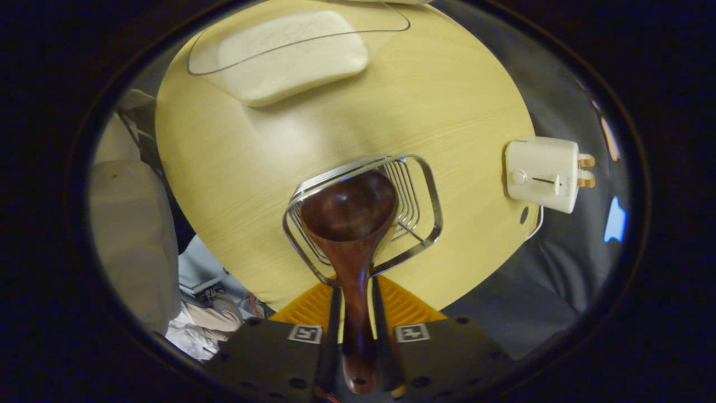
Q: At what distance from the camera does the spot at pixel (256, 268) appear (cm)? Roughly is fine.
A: 21 cm
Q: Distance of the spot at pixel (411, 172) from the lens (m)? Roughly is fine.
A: 0.22 m
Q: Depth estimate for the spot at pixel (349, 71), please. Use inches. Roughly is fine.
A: 6 in
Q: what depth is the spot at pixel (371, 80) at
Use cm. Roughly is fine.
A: 17 cm
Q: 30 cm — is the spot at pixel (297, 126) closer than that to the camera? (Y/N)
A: Y
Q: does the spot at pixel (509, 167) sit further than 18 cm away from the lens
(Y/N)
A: Y
